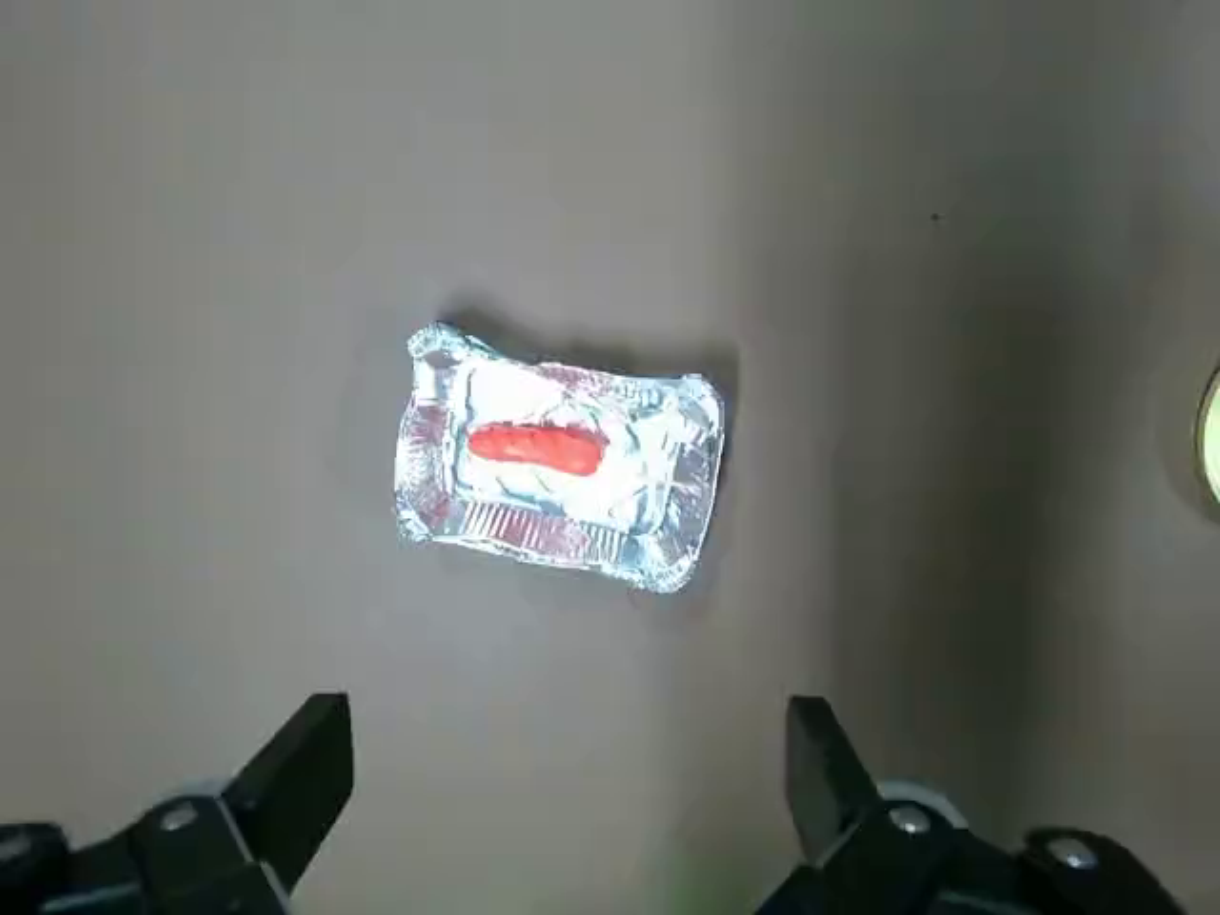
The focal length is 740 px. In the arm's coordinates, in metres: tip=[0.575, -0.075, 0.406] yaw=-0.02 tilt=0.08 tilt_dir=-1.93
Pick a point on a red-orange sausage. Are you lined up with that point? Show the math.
Red-orange sausage: pixel (565, 448)
Spot straight below the gripper: (625, 431)
Error right in the picture ≈ -0.042 m
Error up in the picture ≈ -0.012 m
Picture right, in the arm's axes = (cos(yaw), sin(yaw)) = (cos(-0.02), sin(-0.02)) = (1.000, -0.020)
Picture up, in the arm's axes = (-sin(yaw), cos(yaw)) = (0.020, 1.000)
Move = error right · picture right + error up · picture up = -0.042 · (1.000, -0.020) + (-0.012) · (0.020, 1.000) = (-0.042, -0.011) m
Goal = tip + move = (0.575, -0.075) + (-0.042, -0.011) = (0.533, -0.086) m
Length of the move = √((-0.042)² + (-0.011)²) = 0.043 m
Lined up (within 0.02 m)? 0.043 ≥ 0.02, so no
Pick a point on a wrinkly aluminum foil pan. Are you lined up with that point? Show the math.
Wrinkly aluminum foil pan: pixel (630, 523)
Spot straight below the gripper: (625, 431)
Error right in the picture ≈ 0.004 m
Error up in the picture ≈ -0.069 m
Picture right, in the arm's axes = (cos(yaw), sin(yaw)) = (cos(-0.02), sin(-0.02)) = (1.000, -0.020)
Picture up, in the arm's axes = (-sin(yaw), cos(yaw)) = (0.020, 1.000)
Move = error right · picture right + error up · picture up = 0.004 · (1.000, -0.020) + (-0.069) · (0.020, 1.000) = (0.003, -0.069) m
Goal = tip + move = (0.575, -0.075) + (0.003, -0.069) = (0.578, -0.144) m
Length of the move = √(0.003² + (-0.069)²) = 0.069 m
Lined up (within 0.02 m)? 0.069 ≥ 0.02, so no
